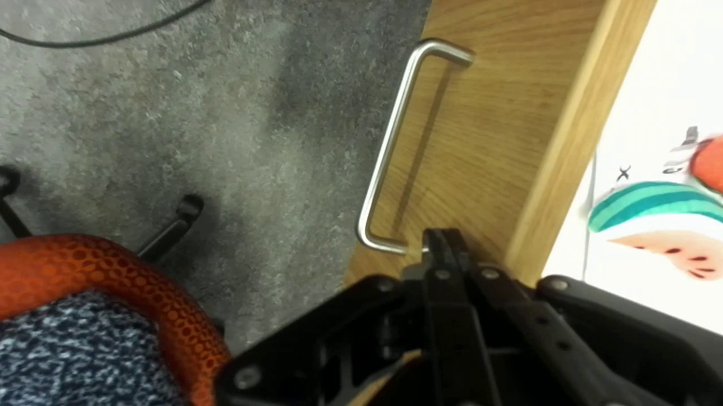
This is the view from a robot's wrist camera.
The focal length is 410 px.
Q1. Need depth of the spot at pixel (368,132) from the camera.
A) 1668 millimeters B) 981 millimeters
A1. B)

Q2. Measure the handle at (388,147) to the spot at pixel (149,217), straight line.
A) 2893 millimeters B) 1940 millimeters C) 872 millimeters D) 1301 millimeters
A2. C)

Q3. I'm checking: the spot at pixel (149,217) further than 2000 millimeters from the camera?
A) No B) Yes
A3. A)

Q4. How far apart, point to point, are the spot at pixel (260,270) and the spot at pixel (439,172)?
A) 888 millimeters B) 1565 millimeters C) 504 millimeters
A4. A)

